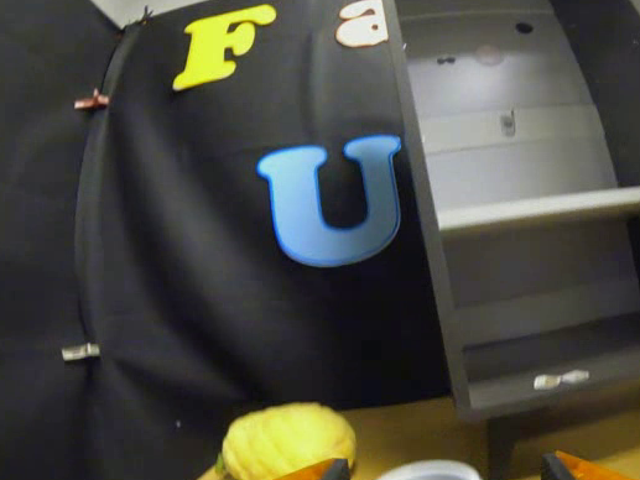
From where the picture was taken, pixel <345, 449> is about 42.2 cm away.
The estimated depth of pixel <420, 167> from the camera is 36.2 cm.
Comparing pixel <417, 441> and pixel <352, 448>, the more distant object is pixel <417, 441>.
